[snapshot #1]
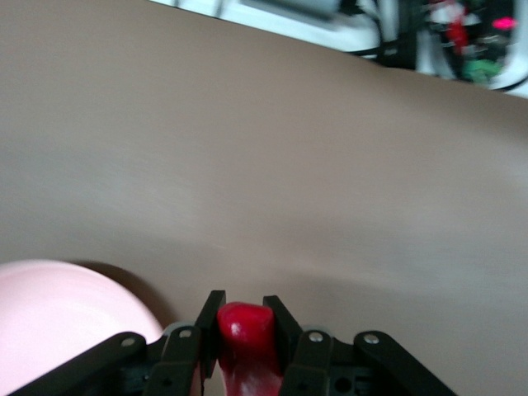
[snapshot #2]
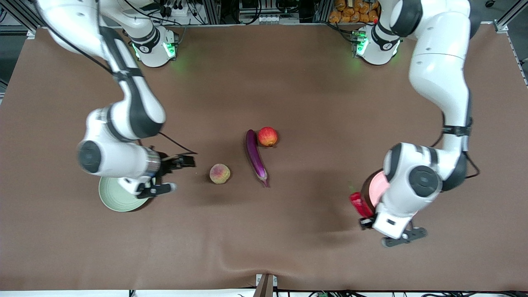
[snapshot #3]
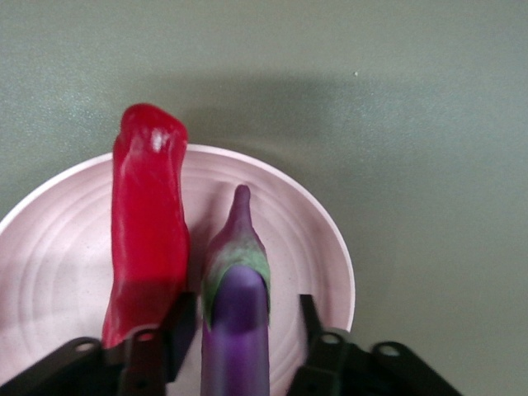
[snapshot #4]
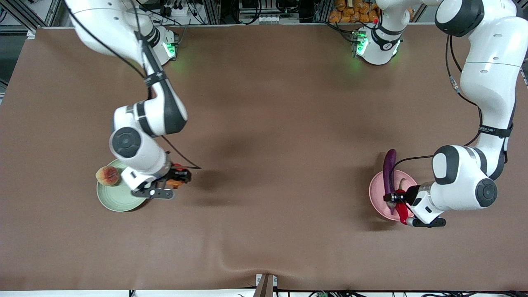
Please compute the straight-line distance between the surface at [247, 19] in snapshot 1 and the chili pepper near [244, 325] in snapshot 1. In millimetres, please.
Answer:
278mm
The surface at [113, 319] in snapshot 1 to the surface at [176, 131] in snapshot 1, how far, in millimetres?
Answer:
167mm
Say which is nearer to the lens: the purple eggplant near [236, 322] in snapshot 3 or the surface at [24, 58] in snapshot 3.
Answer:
The purple eggplant near [236, 322] in snapshot 3
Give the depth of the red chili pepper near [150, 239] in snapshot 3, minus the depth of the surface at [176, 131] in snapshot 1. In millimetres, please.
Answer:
-149mm
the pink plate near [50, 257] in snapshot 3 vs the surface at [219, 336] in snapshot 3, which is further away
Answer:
The pink plate near [50, 257] in snapshot 3
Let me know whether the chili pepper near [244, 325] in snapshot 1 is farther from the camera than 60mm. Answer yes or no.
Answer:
Yes
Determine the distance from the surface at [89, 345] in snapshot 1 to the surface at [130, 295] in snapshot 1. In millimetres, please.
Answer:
59mm
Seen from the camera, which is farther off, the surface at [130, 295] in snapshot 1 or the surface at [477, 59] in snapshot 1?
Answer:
The surface at [477, 59] in snapshot 1
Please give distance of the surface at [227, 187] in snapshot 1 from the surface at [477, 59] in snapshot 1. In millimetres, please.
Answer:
259mm
